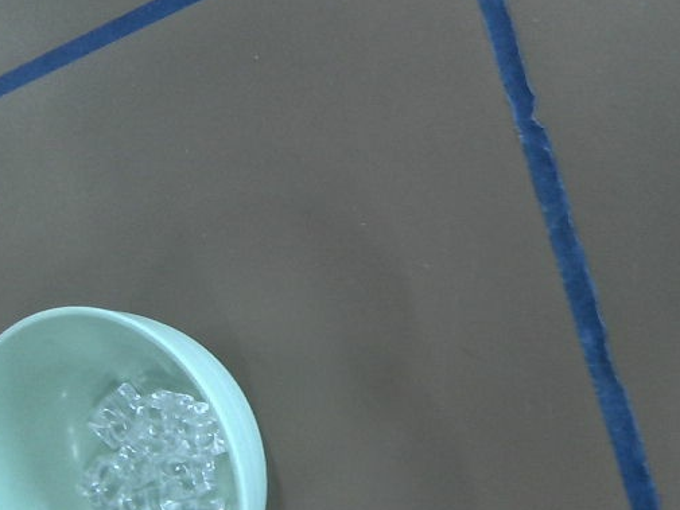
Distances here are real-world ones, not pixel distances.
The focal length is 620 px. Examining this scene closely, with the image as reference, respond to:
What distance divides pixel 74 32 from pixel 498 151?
0.211 metres

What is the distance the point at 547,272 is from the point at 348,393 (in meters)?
0.093

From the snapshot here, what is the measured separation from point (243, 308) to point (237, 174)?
0.194 ft

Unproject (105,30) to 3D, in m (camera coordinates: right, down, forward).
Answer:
(-0.111, -0.107, 0.295)

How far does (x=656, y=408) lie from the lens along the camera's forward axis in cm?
21.8

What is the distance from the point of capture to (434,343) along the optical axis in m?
0.245

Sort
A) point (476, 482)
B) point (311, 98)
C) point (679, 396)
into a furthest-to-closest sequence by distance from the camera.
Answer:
point (311, 98)
point (476, 482)
point (679, 396)

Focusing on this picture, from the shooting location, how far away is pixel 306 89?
26.1 centimetres

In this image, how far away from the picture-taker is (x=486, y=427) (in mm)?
238

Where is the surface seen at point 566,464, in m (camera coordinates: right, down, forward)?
(0.083, 0.077, 0.229)

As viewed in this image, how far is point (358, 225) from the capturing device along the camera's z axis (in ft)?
0.835

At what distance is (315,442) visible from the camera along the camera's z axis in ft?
0.861

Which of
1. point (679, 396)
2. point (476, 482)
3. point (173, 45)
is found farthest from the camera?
point (173, 45)

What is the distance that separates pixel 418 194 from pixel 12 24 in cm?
22.7

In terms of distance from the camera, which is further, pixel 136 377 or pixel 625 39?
pixel 136 377

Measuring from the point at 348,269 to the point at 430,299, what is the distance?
0.118 ft

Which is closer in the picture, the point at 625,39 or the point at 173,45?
the point at 625,39

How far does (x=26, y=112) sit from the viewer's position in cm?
31.2

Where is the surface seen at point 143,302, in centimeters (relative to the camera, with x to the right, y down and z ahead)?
(-9.1, 2.2, 29.1)

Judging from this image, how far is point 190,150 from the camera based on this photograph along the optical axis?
0.281 metres

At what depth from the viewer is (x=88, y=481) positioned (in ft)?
0.923

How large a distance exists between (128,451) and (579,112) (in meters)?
0.233

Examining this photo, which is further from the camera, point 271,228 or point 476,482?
point 271,228
